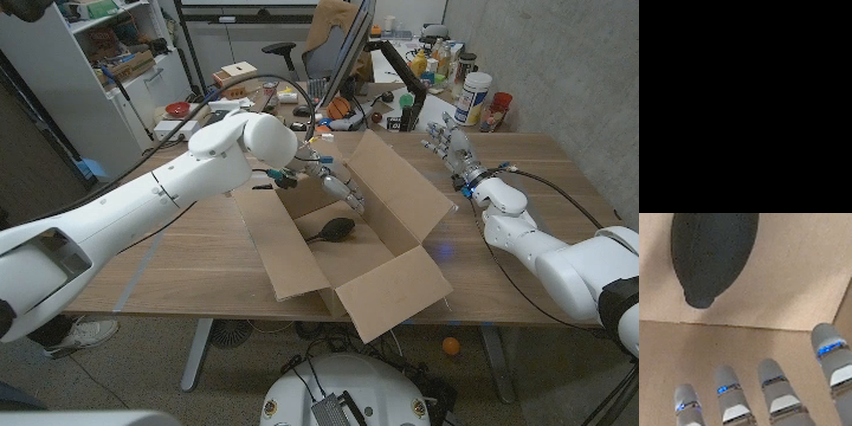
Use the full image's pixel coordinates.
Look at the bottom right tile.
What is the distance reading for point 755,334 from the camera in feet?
0.971

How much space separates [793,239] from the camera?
10.21 inches

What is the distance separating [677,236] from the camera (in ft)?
0.711

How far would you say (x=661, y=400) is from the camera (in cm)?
22.6

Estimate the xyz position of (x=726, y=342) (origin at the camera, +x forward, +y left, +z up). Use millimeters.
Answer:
(282, 18, -19)

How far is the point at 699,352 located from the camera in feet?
0.881

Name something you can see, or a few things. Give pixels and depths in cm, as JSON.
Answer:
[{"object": "air blower", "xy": [715, 225], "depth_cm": 20.6}]

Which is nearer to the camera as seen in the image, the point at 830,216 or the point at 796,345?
the point at 830,216

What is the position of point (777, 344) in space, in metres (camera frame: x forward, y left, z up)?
(0.291, -0.025, -0.021)

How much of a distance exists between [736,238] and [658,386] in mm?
110

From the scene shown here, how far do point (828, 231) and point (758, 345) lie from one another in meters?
0.092

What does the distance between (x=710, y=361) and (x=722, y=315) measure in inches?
1.76

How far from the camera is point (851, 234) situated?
0.263 metres

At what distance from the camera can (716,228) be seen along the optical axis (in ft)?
0.678

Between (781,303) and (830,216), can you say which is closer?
(830,216)

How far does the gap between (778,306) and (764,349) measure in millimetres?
36

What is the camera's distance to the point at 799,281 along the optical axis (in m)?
0.280
